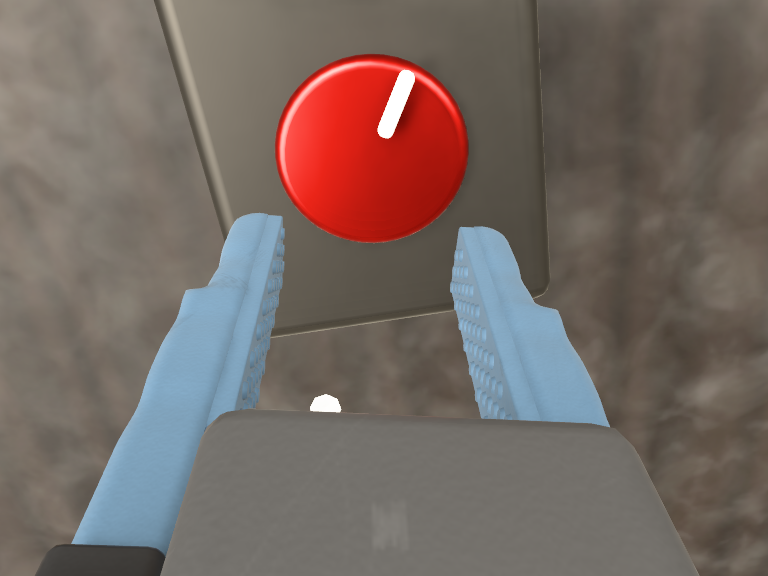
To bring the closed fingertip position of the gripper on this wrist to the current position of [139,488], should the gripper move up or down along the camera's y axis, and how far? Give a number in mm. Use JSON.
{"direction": "down", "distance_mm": 32}

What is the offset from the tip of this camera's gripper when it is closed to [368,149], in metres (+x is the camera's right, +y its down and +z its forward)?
(-0.002, -0.038, 0.067)

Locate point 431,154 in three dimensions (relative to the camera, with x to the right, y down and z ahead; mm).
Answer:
(16, -45, 237)

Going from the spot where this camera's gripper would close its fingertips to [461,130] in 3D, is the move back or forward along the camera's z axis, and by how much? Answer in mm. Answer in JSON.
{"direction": "forward", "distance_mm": 65}

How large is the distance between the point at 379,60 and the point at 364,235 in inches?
2.37

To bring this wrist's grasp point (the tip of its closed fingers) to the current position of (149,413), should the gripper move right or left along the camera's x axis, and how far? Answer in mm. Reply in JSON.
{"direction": "left", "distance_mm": 29}

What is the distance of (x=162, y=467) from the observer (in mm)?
88

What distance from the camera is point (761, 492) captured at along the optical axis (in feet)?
1.671

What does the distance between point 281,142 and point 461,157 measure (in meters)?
0.060

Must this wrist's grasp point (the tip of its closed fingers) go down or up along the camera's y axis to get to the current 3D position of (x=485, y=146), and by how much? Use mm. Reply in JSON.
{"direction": "up", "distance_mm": 40}

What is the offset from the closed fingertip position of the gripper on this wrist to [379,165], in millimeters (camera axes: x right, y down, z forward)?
(2, -33, 70)

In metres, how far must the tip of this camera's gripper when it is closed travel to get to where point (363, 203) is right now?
0.079

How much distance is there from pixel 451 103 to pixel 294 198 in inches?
2.44

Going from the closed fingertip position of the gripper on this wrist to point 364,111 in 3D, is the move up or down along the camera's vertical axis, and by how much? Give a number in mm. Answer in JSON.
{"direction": "up", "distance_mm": 49}

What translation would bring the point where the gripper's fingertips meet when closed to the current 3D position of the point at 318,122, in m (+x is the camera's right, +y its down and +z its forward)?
(-0.018, -0.046, 0.062)

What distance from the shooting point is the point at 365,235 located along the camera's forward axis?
250mm

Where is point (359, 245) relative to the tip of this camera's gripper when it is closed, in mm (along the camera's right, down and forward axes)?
(-5, -7, 88)

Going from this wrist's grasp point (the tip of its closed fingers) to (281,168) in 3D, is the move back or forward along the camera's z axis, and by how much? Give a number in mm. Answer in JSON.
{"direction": "forward", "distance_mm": 70}

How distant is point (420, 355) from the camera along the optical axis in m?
0.443

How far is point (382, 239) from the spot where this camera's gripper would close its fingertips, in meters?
0.084
